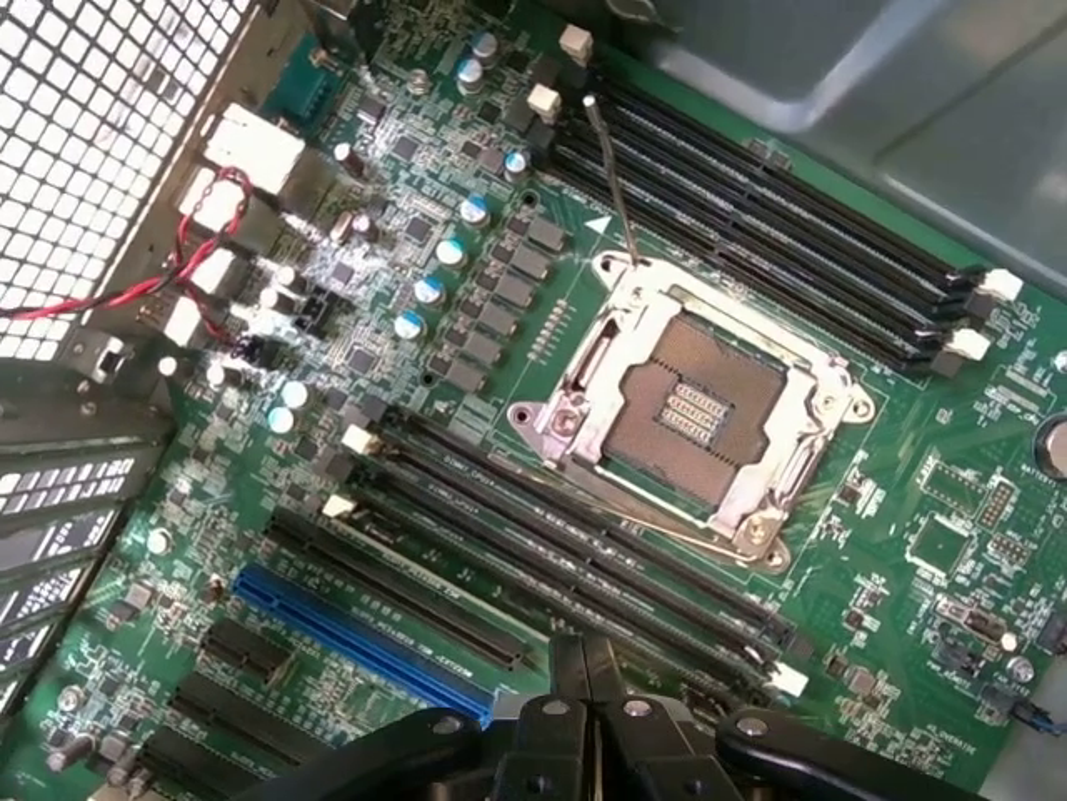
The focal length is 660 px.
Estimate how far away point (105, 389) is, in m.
0.198
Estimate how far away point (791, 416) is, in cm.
20.8
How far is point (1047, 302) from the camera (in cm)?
21.3
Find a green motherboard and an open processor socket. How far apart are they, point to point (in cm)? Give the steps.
Green motherboard: at (936, 551), depth: about 21.3 cm
Open processor socket: at (702, 418), depth: about 21.2 cm
Gap across the image: about 8.9 cm
Depth gap = 21.3 - 21.2 = 0.1 cm
Straight-line distance = sqrt(gap across the image^2 + depth gap^2) = sqrt(8.9^2 + 0.1^2) = 8.9 cm
